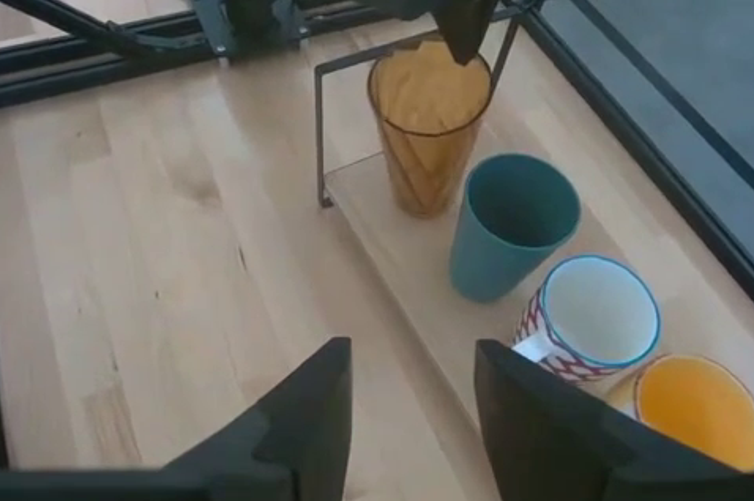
From this photo, how wide is the green cup at [519, 216]? No need to be exact. Don't use digits. -> Eight centimetres.
What's the biggest dimension of the green cup at [519, 216]? No need to be exact. Don't use digits. -> Twelve centimetres.
